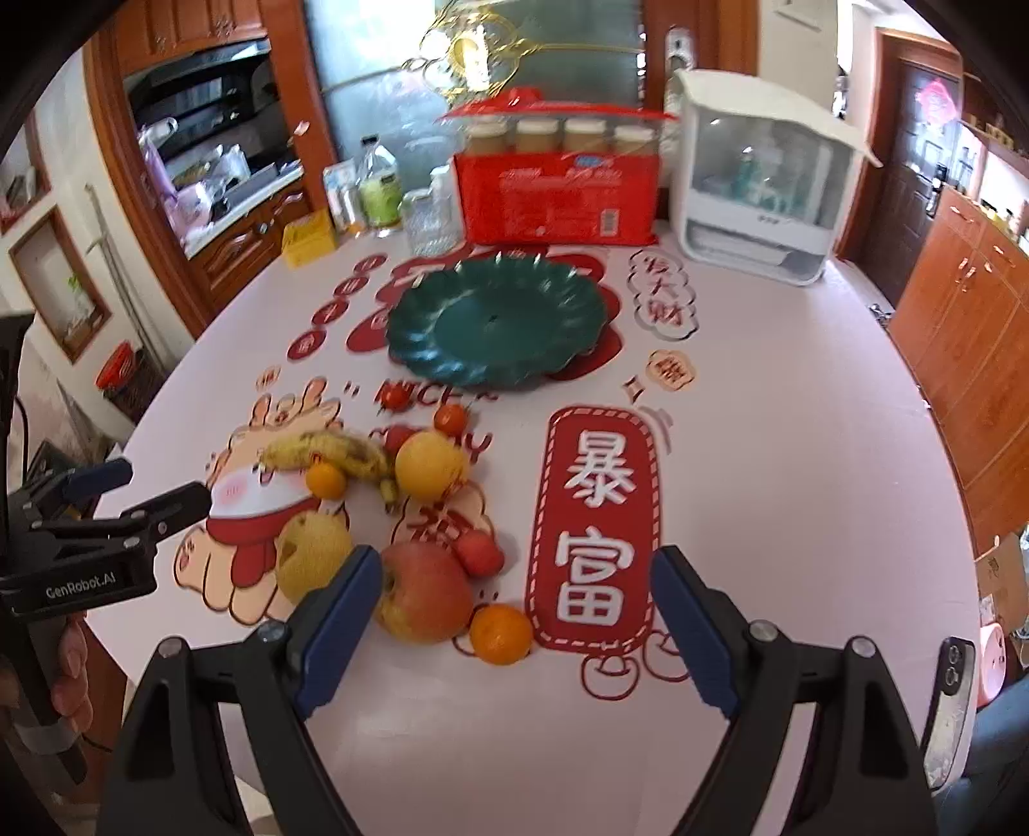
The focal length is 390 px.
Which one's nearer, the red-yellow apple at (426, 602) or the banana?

The red-yellow apple.

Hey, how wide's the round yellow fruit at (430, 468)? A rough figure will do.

It measures about 2 in.

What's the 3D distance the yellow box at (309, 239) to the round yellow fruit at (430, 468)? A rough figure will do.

23 in

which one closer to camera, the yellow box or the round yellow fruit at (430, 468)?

The round yellow fruit, it seems.

